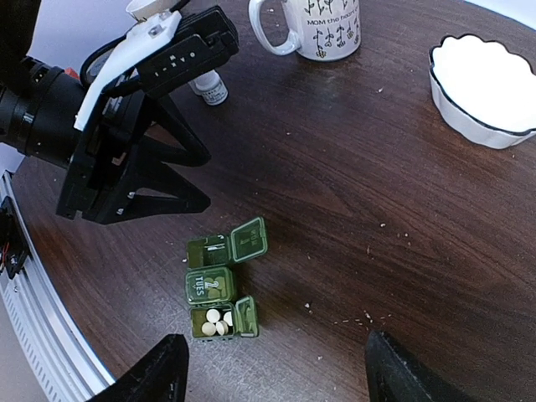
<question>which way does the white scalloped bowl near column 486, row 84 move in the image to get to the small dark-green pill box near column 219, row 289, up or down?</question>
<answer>Down.</answer>
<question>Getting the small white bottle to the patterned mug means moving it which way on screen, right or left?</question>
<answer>Right.</answer>
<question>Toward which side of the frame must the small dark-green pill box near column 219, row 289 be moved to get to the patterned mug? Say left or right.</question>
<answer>Right.</answer>
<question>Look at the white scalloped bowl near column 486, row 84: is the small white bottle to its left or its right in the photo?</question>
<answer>Left.</answer>
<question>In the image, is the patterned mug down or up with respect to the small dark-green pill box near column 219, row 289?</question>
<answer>Up.</answer>
